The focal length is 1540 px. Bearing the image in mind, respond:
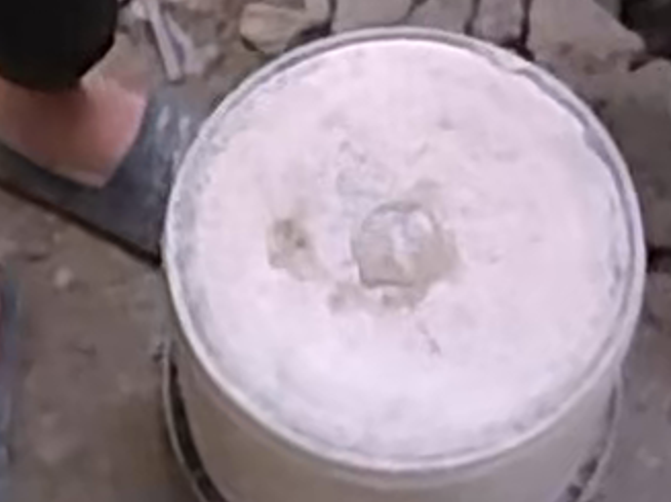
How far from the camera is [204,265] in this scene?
832 mm

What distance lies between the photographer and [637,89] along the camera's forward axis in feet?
4.072

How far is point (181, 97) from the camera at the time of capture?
126.7 cm

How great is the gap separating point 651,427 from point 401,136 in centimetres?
39.9

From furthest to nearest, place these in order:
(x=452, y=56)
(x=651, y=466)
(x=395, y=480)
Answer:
(x=651, y=466) > (x=452, y=56) > (x=395, y=480)

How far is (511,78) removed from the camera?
34.19 inches

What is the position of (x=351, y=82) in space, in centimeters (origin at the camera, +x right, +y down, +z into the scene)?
(0.9, -9.5, 87.0)

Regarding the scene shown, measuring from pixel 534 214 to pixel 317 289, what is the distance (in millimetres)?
124

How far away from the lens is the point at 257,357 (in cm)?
81.6

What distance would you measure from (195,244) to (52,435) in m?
0.345

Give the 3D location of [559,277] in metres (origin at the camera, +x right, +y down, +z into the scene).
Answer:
(0.118, 0.014, 0.831)

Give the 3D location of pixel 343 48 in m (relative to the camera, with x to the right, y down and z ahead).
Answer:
(0.004, -0.116, 0.882)

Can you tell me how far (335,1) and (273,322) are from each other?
0.540m

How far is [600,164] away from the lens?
33.51 inches

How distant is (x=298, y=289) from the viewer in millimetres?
833

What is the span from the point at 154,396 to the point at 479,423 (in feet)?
1.309

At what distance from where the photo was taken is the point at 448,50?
0.885m

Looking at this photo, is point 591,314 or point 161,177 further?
point 161,177

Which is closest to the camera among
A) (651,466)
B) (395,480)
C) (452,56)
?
(395,480)

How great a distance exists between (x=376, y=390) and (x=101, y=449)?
0.369 meters

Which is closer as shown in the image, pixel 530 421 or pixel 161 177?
pixel 530 421

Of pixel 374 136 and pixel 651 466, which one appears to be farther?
pixel 651 466

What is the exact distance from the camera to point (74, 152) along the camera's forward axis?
113.6 centimetres
